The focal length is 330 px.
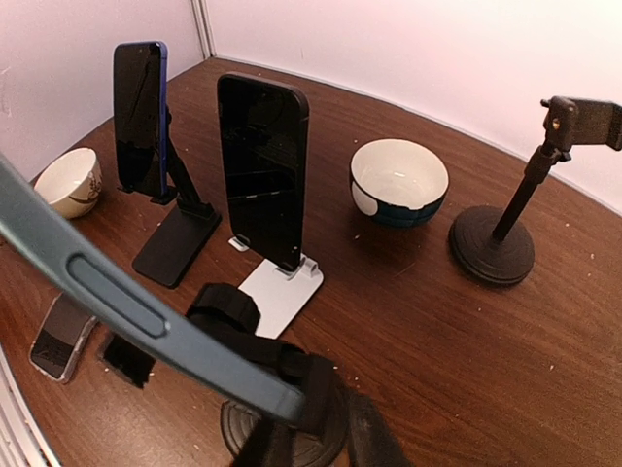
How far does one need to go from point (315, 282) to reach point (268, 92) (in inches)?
8.20

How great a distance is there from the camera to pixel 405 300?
32.5 cm

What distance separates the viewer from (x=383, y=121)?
52.1 centimetres

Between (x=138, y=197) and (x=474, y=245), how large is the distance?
17.70 inches

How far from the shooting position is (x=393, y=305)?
0.322 metres

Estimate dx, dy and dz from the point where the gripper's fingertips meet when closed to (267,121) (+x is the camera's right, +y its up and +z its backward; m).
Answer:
(-0.030, 0.120, -0.096)

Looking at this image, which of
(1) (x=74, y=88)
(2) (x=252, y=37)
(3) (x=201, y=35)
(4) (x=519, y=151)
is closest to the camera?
(4) (x=519, y=151)

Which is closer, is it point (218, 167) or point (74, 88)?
point (218, 167)

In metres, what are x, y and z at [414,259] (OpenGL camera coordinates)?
(0.110, -0.031, -0.355)

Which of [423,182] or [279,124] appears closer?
[279,124]

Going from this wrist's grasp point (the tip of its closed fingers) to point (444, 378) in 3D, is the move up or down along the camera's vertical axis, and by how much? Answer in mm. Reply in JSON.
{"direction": "down", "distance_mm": 84}

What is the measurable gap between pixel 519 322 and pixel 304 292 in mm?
235

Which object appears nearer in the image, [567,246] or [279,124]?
[279,124]

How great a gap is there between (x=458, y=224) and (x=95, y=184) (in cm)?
48.7

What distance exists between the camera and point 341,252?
36.4cm

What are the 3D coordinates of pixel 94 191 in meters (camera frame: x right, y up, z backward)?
(-0.317, 0.057, -0.398)

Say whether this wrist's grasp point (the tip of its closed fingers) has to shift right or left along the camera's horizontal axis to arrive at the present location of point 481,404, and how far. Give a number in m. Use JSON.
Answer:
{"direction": "right", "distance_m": 0.153}

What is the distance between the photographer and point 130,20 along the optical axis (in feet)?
1.817

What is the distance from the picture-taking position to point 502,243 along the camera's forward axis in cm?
34.0

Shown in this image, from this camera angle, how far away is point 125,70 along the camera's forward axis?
0.242 metres

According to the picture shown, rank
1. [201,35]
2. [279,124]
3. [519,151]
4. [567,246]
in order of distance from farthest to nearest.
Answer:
[201,35] > [519,151] > [567,246] > [279,124]

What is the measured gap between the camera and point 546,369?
0.865ft

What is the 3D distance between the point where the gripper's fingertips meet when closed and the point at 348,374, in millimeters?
205

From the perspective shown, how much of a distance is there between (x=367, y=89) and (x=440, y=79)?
5.98 inches

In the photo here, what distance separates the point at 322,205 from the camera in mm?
406

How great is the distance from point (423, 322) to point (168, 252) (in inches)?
11.50

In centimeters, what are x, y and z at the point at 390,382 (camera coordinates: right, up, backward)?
(6.8, -13.8, -27.4)
